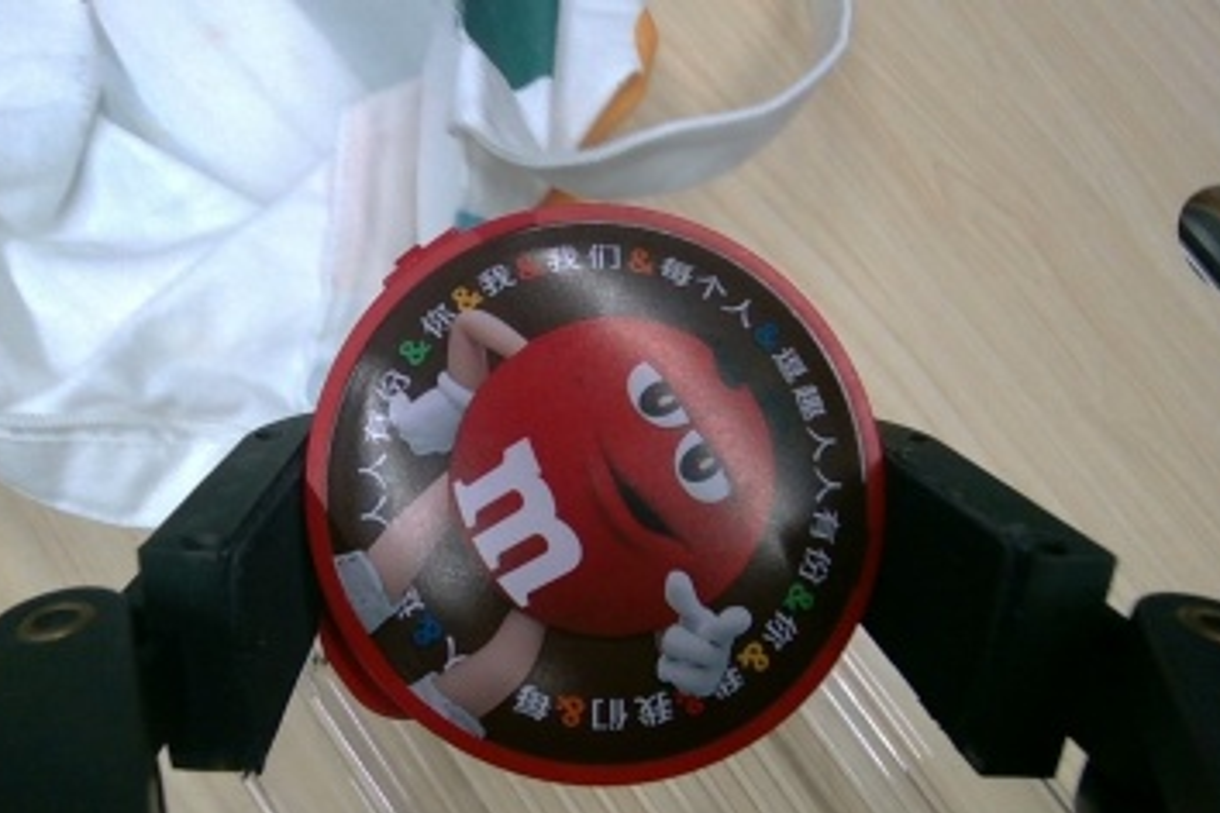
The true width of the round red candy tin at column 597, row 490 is 6.0 centimetres.
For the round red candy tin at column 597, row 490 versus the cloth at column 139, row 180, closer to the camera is the round red candy tin.
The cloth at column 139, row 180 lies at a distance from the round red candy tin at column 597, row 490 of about 22.9 centimetres.
